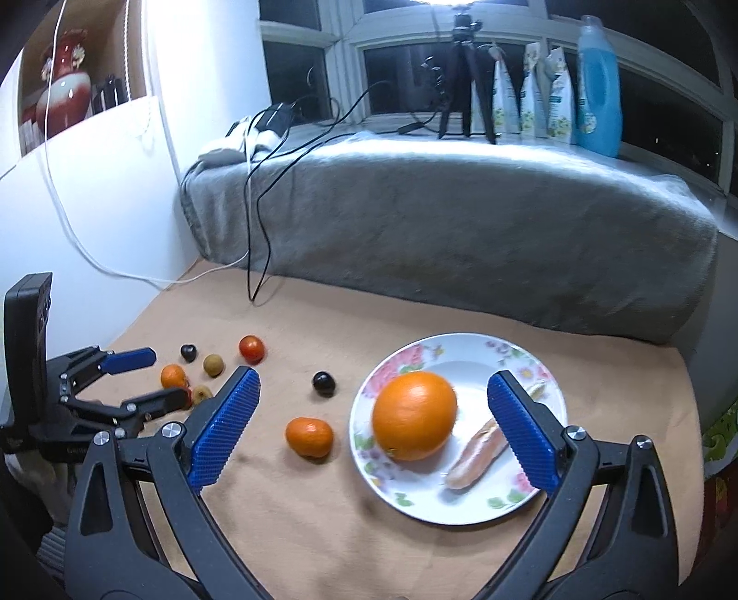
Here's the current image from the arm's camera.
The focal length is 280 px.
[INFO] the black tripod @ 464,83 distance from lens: 315 mm.
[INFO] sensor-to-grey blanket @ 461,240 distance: 285 mm.
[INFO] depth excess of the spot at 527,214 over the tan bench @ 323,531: 80 mm.
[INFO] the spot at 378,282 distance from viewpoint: 375 mm.
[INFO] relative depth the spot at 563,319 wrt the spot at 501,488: 127 mm.
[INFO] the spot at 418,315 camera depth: 343 mm.
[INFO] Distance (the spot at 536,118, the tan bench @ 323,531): 719 mm.
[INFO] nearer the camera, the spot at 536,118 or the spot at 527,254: The spot at 527,254.
